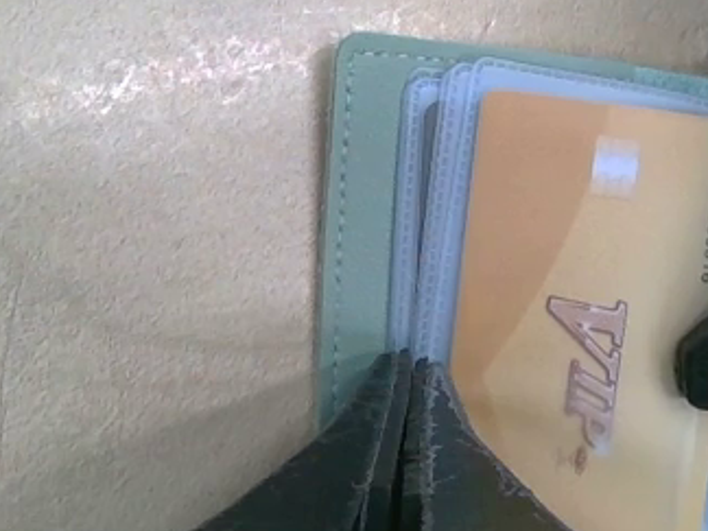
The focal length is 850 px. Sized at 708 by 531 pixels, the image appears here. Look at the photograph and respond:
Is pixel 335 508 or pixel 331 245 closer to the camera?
pixel 335 508

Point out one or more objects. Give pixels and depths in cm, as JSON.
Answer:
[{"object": "tan-orange credit card", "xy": [608, 322], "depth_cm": 14.9}]

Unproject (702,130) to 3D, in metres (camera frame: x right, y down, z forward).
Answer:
(0.062, -0.024, 0.144)

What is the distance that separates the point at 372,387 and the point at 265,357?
26 mm

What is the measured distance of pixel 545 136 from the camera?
144 mm

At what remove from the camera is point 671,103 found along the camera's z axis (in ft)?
0.48

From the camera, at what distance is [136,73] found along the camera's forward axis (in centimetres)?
13.7

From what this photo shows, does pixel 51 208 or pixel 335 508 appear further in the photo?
pixel 51 208

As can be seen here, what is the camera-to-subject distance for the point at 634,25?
16.9cm

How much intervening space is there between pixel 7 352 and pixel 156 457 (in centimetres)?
2.8

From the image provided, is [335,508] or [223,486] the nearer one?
[335,508]

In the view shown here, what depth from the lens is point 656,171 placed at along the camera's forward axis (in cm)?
14.5

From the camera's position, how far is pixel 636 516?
15.6 centimetres

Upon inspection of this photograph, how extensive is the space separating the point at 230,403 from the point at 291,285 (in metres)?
0.02

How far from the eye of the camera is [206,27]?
140 millimetres

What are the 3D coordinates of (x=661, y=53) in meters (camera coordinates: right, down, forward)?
(0.064, -0.045, 0.171)

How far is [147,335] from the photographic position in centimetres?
14.1

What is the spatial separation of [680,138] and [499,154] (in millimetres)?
33
